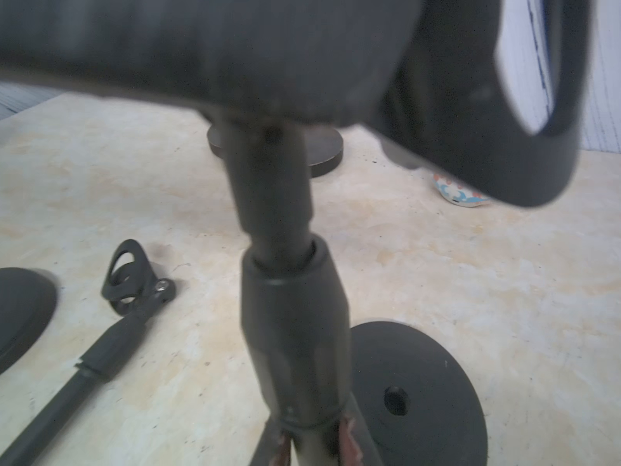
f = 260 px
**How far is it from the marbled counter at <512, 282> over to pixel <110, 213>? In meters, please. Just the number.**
0.438

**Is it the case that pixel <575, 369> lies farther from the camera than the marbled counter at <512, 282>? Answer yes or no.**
No

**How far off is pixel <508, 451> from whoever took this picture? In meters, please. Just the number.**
0.150

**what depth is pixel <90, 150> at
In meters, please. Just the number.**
0.430

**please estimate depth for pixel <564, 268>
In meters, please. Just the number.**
0.236

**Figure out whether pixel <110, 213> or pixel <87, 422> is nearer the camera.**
pixel <87, 422>

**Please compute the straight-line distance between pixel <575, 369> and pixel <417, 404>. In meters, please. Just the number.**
0.125

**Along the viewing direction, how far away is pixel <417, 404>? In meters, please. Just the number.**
0.157

